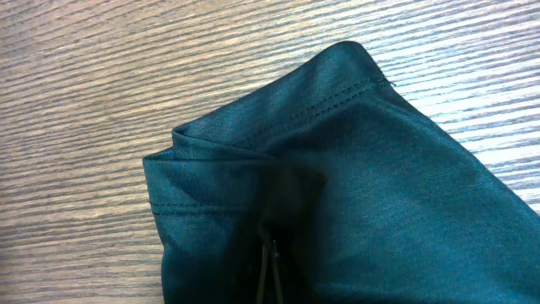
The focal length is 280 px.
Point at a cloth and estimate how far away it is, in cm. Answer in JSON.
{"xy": [418, 235], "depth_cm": 9.4}
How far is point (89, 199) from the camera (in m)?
0.120
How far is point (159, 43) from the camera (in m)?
0.122
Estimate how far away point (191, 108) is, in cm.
11.6
